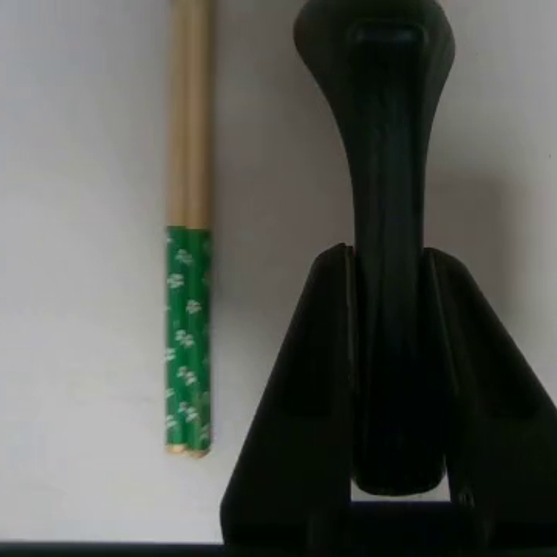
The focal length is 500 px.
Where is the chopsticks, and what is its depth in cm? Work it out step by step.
Position in the image: (187, 232)
Edges: (167, 228), (209, 229)
Size in the image = √((209 − 167)² + (229 − 228)²) = 42 px
True size ≈ 1.3 cm
Depth = focal length × true size ÷ size in the image = 500 × 1.3 ÷ 42 = 15.5 cm
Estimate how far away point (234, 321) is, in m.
0.169
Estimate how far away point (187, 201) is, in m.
0.164
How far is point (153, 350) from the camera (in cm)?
17.2
